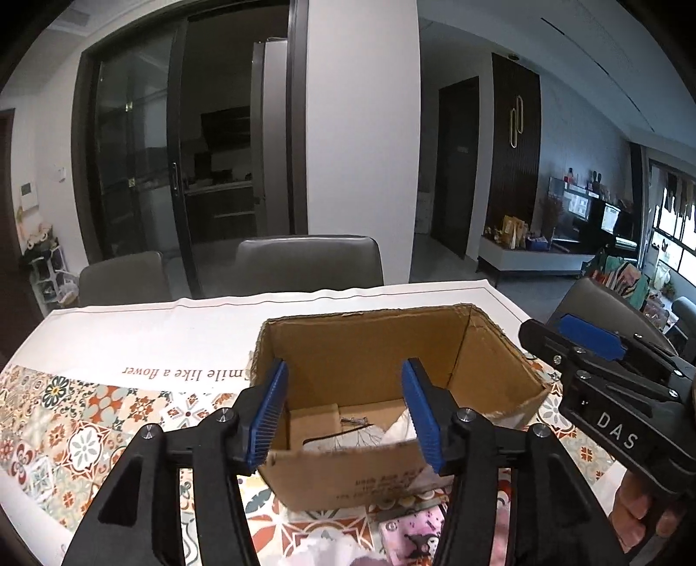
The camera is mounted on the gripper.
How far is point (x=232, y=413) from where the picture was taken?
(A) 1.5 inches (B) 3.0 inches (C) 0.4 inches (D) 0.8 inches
B
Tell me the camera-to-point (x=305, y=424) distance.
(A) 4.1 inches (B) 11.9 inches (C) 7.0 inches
B
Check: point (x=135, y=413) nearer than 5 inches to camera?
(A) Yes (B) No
B
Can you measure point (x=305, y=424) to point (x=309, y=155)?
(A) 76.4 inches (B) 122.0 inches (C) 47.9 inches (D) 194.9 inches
C
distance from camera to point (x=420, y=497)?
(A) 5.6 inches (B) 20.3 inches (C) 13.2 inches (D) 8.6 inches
D
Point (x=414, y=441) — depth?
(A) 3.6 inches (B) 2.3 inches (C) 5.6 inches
C
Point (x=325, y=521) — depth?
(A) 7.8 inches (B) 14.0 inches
A
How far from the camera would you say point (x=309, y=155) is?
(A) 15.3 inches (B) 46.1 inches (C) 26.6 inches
B
